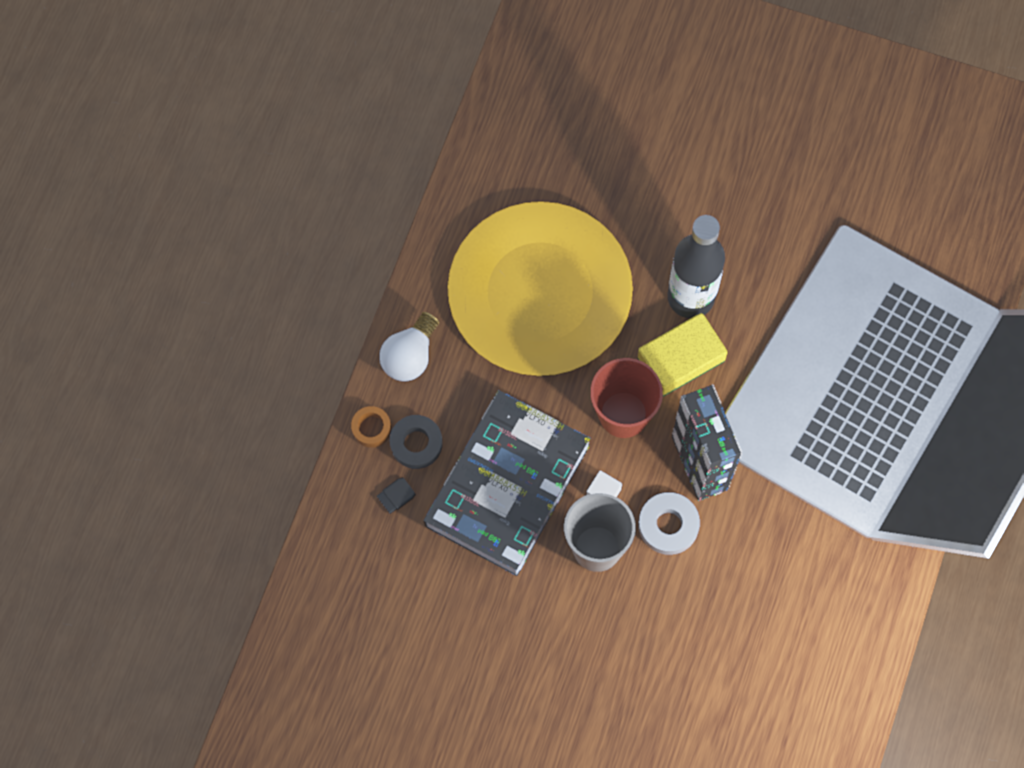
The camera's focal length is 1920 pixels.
How far is the cup at (626, 396) away from the bottle at (696, 269)? I need it in metres. Roughly is fine. Number only.
0.2
I'd like the distance from the camera to the bulb at (408, 349). I need it in metres. Roughly is fine. Number only.
2.3
Give me the range from the camera to the surface at (863, 454). I need it in metres. Roughly is fine. Number only.
2.3
